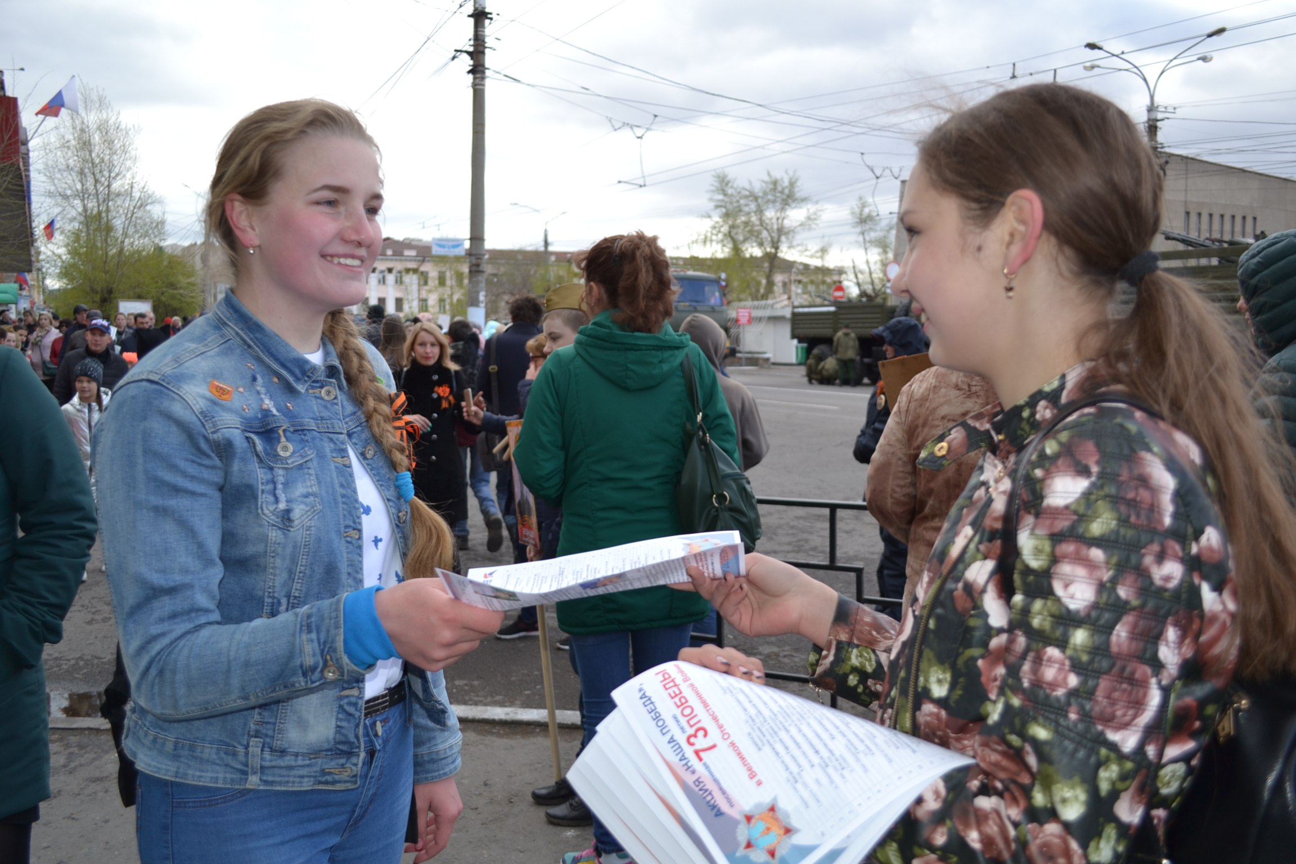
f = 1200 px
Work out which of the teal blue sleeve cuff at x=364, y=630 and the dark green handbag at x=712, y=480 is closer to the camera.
the teal blue sleeve cuff
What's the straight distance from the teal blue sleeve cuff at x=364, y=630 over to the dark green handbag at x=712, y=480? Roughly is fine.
approximately 121 centimetres
